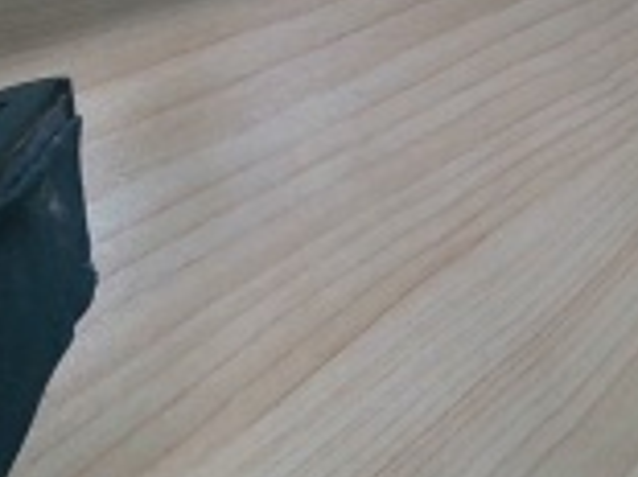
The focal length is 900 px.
Taking depth into account, the spot at (286, 289) and the spot at (43, 331) are 10 centimetres apart.
Of the spot at (512, 18) and the spot at (43, 331), the one with the larger depth is the spot at (512, 18).
The camera sees the spot at (179, 133) at a depth of 20 centimetres.
Of the spot at (286, 289) and the spot at (520, 96), the shallower in depth is the spot at (286, 289).
